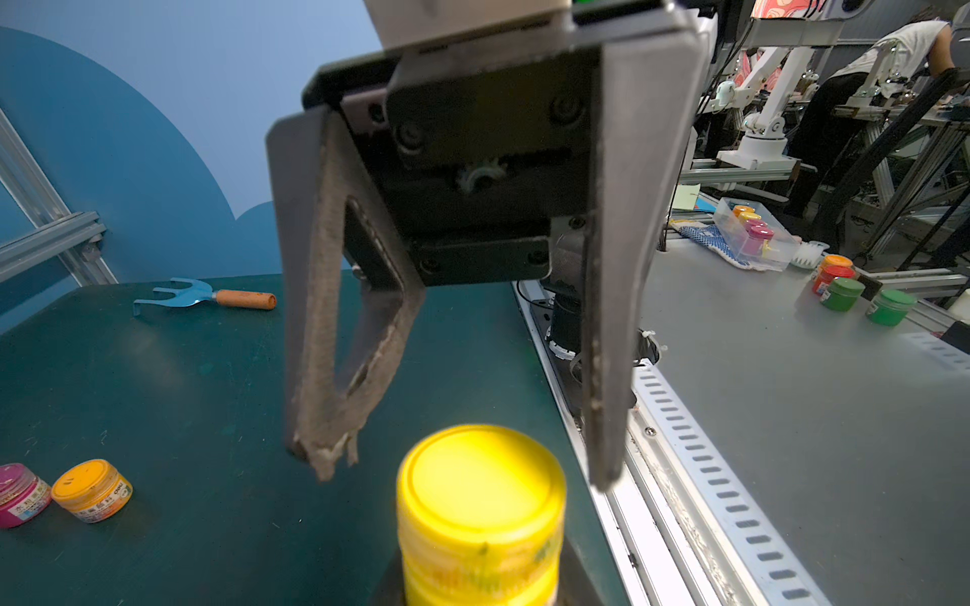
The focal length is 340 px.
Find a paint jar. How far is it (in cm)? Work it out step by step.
Position in the image: (480, 478)
Edge pixels: (397, 515), (564, 515)
Size in the image = 564 - 397 = 167 px
Actual size: about 3.1 cm
Depth = focal length * actual size / size in the image = 340 * 3.1 / 167 = 6.3 cm
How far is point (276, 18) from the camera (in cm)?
42.1
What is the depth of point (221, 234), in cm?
54.7
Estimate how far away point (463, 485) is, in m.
0.067
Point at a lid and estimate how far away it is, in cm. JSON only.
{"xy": [846, 287], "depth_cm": 49.4}
